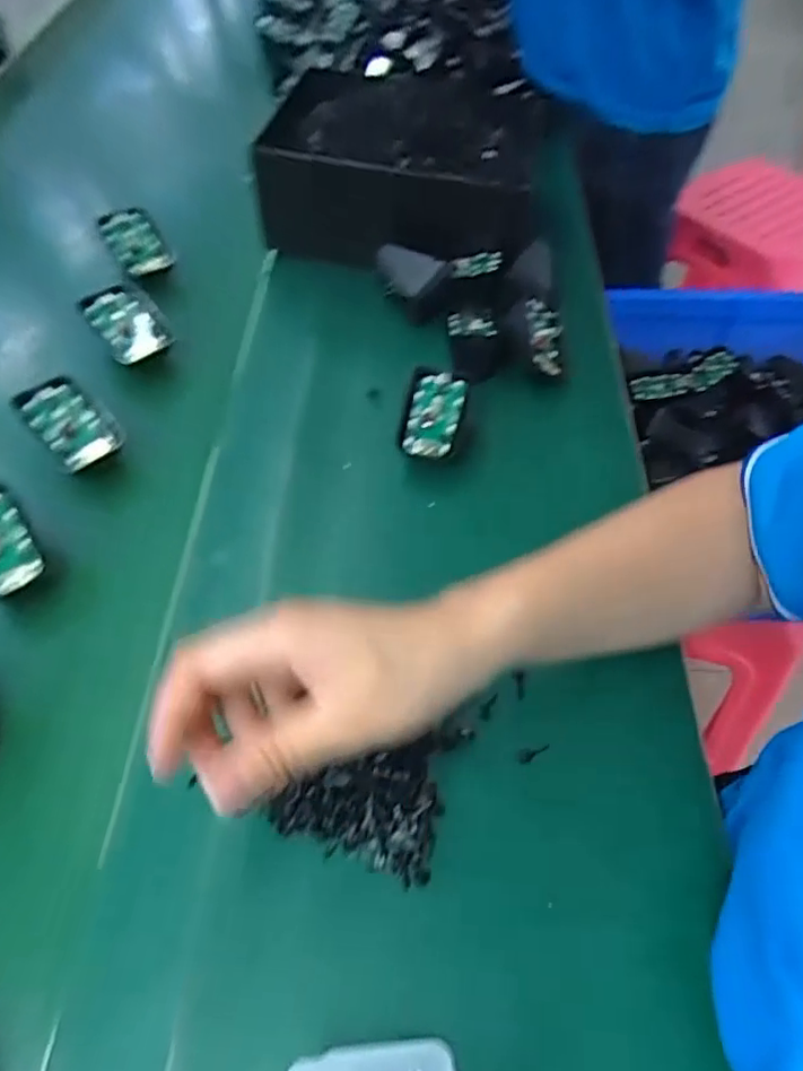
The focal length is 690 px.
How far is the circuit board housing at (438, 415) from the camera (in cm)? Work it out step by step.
Endpoints: (445, 371), (424, 461)
True size ≈ 6.4 cm
Size in pixels = √((445 − 424)² + (461 − 371)²) = 92 px
Distance = focal length × true size / size in pixels = 690 × 6.4 / 92 = 48.0 cm
